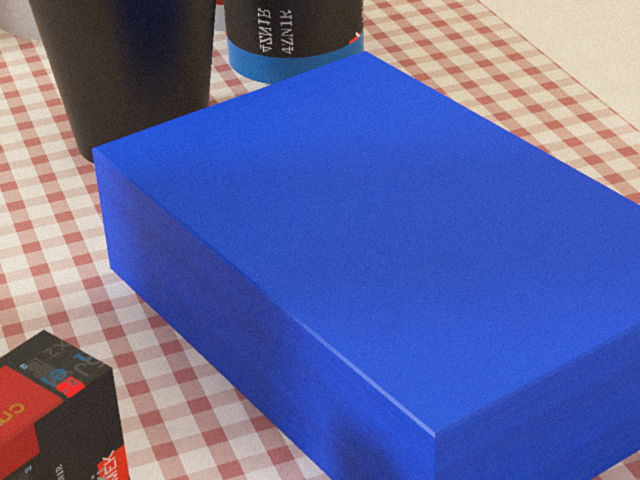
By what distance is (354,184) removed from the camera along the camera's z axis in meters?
0.465

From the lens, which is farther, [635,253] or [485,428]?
[635,253]

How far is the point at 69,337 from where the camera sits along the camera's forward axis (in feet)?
1.606

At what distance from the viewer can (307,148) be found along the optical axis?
48.7 centimetres

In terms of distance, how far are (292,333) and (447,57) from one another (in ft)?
0.970

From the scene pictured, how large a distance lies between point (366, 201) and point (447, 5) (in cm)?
29.2

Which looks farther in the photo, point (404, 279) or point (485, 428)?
point (404, 279)

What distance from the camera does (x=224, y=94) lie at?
0.644 meters

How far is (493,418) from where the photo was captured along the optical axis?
0.371m

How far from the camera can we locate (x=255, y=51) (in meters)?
0.644

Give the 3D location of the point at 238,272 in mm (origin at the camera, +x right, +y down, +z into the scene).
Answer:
(-26, 10, 425)

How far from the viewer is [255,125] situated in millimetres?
503

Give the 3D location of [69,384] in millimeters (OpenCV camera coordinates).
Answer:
(-68, 39, 360)

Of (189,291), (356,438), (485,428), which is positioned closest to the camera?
(485,428)

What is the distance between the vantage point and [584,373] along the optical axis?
15.29 inches

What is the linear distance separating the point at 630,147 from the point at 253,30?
0.186 m

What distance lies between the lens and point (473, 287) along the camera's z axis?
0.413 meters

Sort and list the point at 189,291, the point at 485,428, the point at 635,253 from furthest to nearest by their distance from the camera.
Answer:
the point at 189,291
the point at 635,253
the point at 485,428

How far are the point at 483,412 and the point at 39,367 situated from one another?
123mm

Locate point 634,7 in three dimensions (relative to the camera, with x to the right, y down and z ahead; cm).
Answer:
(55.2, -40.8, 233.4)

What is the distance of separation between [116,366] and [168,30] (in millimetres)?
149

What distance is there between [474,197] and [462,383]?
0.098 m
